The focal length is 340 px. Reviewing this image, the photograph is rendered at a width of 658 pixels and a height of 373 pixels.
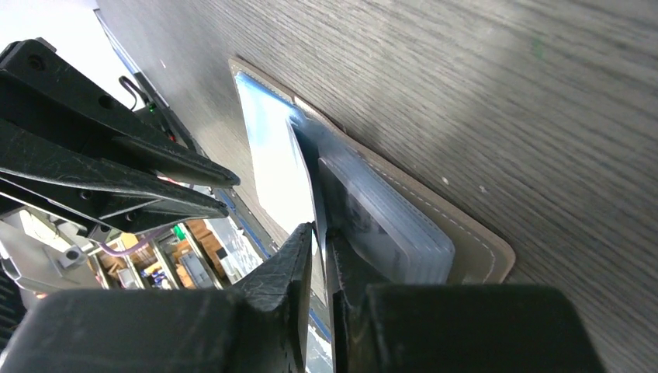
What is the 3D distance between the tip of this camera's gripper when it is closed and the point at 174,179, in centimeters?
11.3

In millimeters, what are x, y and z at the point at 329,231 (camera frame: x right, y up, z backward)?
(2, -16, -133)

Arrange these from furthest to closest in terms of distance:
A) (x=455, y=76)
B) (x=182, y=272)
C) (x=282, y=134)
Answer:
(x=182, y=272)
(x=282, y=134)
(x=455, y=76)

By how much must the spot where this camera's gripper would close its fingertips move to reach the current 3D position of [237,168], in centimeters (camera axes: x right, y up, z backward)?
(-7.8, 3.9, -16.0)

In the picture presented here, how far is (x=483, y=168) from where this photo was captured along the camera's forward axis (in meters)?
0.082

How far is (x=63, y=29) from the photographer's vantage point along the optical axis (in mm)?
607

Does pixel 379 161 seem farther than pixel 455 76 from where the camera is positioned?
Yes

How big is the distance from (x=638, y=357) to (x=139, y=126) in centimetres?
21.7

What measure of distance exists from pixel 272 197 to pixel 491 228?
15.0 centimetres

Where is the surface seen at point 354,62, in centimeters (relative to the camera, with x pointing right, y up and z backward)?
(0.9, 3.9, -10.1)

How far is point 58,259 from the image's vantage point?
85.4 centimetres

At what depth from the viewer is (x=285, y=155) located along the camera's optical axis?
0.173 meters

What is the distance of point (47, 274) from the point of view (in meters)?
0.760

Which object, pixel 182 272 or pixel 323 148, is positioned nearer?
pixel 323 148

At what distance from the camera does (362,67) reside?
10.0cm

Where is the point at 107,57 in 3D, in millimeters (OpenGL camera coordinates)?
(-448, 275, -684)

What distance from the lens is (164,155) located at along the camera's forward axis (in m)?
0.187

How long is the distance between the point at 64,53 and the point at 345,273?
0.792 metres

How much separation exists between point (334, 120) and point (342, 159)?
1.7cm

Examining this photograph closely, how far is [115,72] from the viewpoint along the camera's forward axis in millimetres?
714

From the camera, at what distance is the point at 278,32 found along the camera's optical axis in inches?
5.07

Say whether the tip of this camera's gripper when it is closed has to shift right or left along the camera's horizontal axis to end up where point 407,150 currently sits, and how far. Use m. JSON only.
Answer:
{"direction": "right", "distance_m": 0.028}

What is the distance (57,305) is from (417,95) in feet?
0.273

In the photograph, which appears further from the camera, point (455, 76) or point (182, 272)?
point (182, 272)

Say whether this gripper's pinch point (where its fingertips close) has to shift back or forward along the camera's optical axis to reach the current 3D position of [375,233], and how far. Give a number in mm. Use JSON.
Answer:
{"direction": "back", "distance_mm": 39}

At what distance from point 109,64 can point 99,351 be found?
842 millimetres

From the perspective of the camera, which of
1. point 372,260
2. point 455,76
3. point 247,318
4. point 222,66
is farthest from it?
point 222,66
